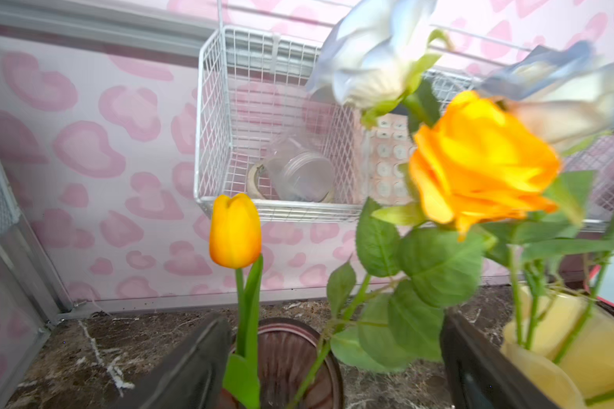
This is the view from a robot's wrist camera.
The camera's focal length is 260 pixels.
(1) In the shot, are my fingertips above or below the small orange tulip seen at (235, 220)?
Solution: The fingertips appear below the small orange tulip seen at (235, 220) in the shot.
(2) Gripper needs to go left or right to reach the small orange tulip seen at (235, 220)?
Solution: I'm going with left.
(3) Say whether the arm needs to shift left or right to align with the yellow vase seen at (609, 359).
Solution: Right, I think.
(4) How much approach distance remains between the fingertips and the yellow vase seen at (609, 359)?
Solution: 9.0 cm ahead.
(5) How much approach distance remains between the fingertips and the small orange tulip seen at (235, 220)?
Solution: Still 6.4 cm.
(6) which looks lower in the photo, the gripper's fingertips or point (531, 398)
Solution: In the photo, point (531, 398) appears lower than the gripper's fingertips.
